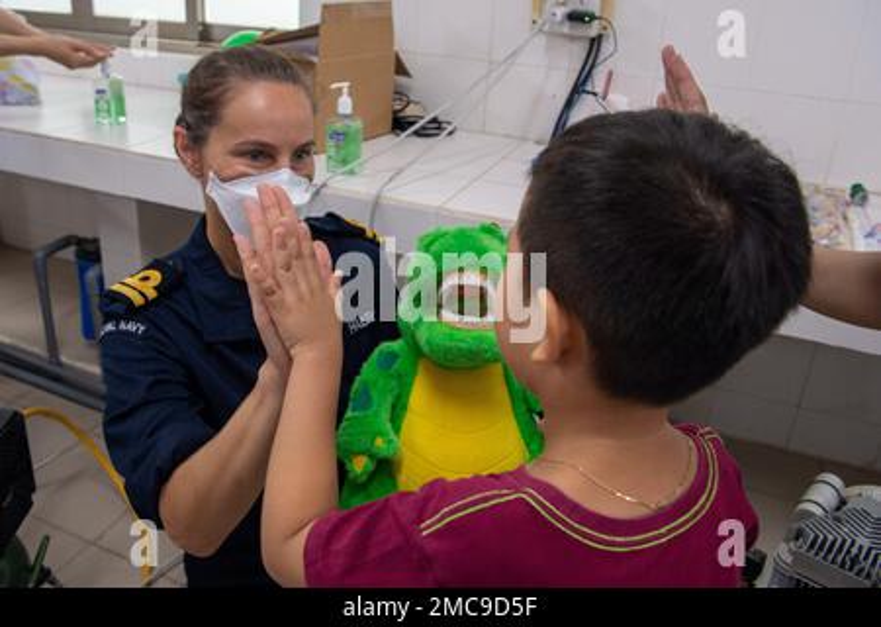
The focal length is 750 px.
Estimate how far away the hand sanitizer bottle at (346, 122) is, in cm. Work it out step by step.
Endpoints: (344, 81), (344, 174)
Real size ~ 24.5 cm
Apparent size = 174 - 81 = 93 px
Distance from the camera = focal length * real size / apparent size = 750 * 24.5 / 93 = 197.6 cm
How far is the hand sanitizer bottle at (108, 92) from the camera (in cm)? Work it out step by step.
Endpoints: (108, 59), (110, 124)
Real size ~ 19.9 cm
Apparent size = sqrt((110 - 108)**2 + (124 - 59)**2) = 65 px
Distance from the camera = focal length * real size / apparent size = 750 * 19.9 / 65 = 229.6 cm
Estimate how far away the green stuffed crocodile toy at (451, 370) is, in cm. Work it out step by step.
Endpoints: (439, 226), (439, 478)
Real size ~ 33.0 cm
Apparent size = 478 - 226 = 252 px
Distance from the camera = focal length * real size / apparent size = 750 * 33.0 / 252 = 98.2 cm
